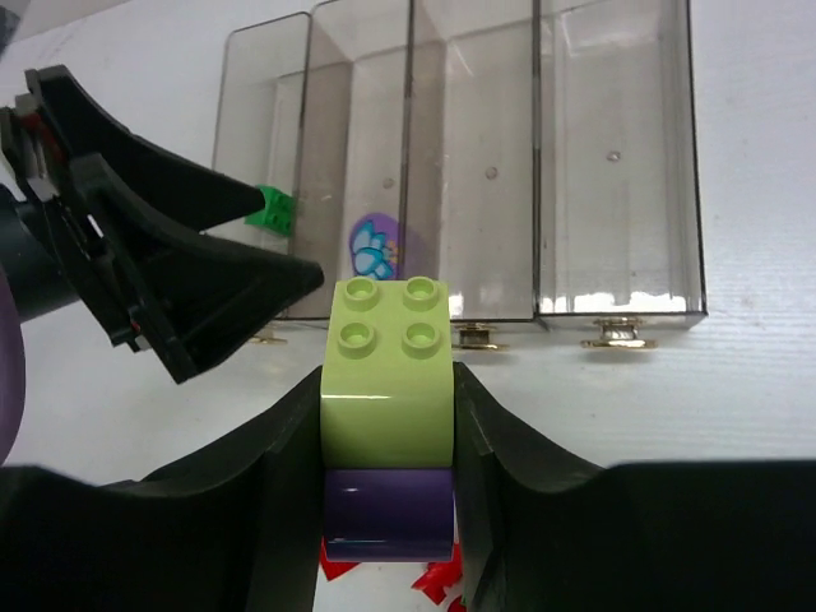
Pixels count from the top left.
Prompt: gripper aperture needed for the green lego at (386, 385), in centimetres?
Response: 3.1 centimetres

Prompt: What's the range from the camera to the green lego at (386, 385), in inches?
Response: 4.7 inches

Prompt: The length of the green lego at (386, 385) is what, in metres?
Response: 0.050 metres

